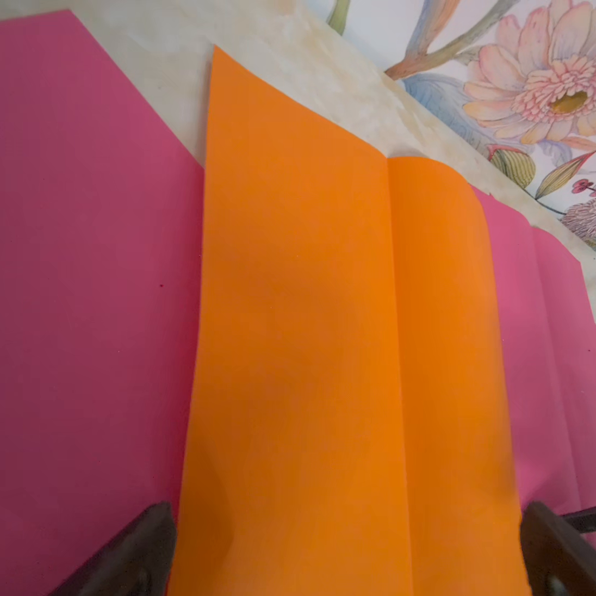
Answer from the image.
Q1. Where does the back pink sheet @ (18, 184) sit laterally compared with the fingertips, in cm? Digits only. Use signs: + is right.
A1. -9.1

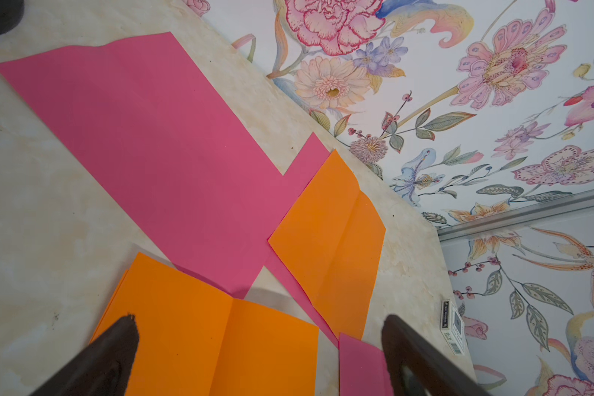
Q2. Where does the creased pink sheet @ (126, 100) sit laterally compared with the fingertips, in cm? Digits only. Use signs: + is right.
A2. -14.5

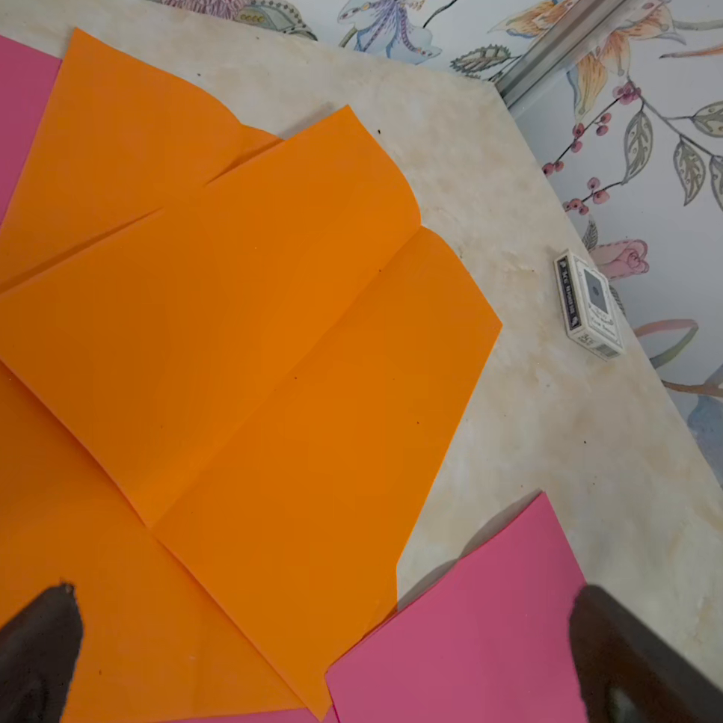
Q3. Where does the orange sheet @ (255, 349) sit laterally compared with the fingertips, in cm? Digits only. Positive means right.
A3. -3.7

